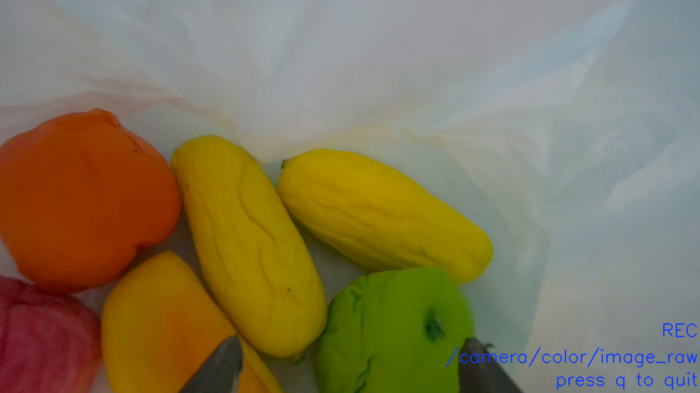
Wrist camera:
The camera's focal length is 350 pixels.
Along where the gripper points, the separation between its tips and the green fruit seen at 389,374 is 2.4 cm.
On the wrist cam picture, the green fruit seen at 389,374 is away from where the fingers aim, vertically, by 4.4 cm down.
